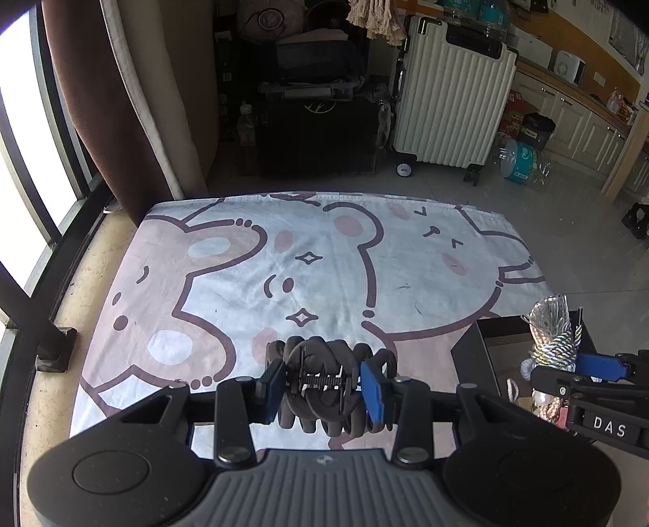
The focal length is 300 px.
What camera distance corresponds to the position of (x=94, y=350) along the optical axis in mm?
325

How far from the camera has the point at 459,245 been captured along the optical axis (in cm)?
46.7

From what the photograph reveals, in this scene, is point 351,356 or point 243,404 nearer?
point 243,404

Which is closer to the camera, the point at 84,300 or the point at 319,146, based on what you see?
the point at 84,300

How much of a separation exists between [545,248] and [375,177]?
1.954 feet

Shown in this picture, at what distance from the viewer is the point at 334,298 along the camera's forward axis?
382 mm

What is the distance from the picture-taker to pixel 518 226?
819 millimetres

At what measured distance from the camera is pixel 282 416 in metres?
0.16

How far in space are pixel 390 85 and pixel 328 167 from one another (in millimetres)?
394

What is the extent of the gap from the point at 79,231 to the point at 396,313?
0.56 meters

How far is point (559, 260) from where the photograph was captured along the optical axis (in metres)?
0.74

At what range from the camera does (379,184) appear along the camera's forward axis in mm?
861

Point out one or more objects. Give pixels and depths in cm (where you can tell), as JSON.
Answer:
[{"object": "box", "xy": [466, 348], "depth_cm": 30.8}, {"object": "cream ribbed suitcase", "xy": [450, 97], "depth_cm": 69.4}, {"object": "brown curtain", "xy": [93, 105]}, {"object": "tassel", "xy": [553, 336], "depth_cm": 17.0}, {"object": "bear-print blanket", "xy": [324, 263], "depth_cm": 41.8}]

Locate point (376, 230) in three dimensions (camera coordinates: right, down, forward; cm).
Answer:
(8.4, -10.5, 46.9)

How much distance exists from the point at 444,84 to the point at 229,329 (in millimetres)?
855

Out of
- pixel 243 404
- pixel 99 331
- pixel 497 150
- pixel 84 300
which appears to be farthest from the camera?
pixel 497 150

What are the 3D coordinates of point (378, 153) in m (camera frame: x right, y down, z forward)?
(0.164, -0.428, 0.827)

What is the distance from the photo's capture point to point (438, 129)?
786 mm
